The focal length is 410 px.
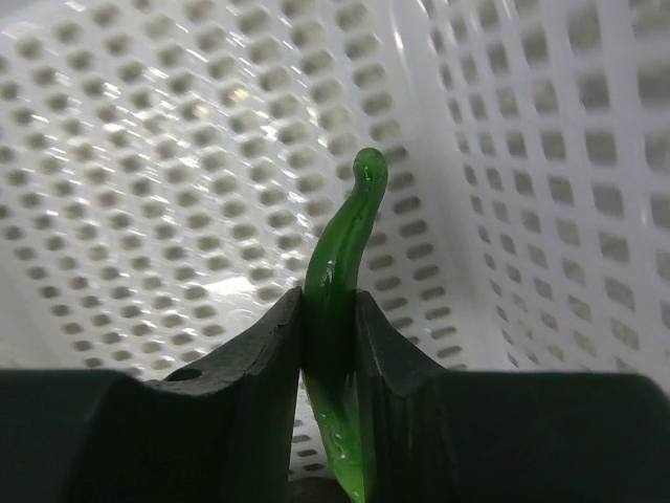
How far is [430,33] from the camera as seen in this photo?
122mm

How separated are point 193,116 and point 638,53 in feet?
0.437

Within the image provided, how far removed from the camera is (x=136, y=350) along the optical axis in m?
0.186

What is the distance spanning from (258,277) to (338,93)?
0.256 ft

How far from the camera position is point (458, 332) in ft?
0.564

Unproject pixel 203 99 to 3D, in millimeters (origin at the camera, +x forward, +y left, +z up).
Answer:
(147, 50, 54)

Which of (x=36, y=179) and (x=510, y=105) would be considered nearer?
(x=510, y=105)

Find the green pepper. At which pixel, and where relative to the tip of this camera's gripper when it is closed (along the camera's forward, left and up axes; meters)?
(344, 231), offset (-0.019, -0.006, 0.024)

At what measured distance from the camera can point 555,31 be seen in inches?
3.00

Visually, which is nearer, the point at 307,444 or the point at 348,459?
the point at 348,459

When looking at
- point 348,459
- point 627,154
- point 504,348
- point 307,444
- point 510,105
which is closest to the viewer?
point 627,154

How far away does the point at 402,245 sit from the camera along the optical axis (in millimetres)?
160

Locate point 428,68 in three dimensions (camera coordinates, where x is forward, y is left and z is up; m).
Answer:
(0.131, -0.027, 0.058)

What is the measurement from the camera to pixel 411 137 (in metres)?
0.146

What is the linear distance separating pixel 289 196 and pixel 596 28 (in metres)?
0.110

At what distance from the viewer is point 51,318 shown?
18.3 cm

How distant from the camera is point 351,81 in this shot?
0.464ft

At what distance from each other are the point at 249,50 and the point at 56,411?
0.135m
